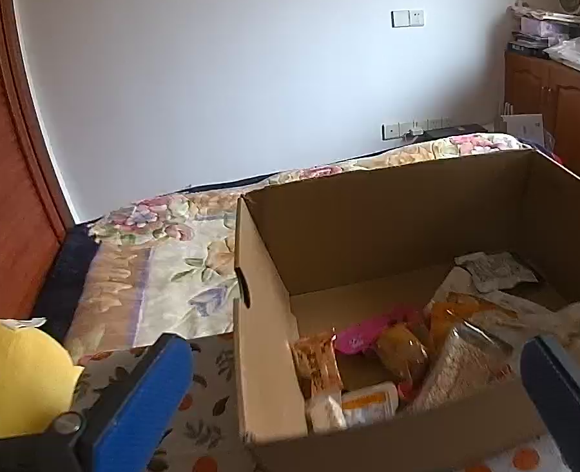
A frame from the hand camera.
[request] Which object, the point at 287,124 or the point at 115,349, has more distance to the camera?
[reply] The point at 287,124.
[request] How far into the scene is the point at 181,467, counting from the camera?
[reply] 27 cm.
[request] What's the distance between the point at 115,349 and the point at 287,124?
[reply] 153 cm.
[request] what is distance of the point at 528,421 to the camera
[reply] 19 cm.
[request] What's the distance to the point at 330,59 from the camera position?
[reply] 179 cm.
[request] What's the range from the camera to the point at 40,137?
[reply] 171 cm.
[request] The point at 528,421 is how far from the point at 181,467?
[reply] 25 cm.
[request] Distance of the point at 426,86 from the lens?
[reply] 190 cm.
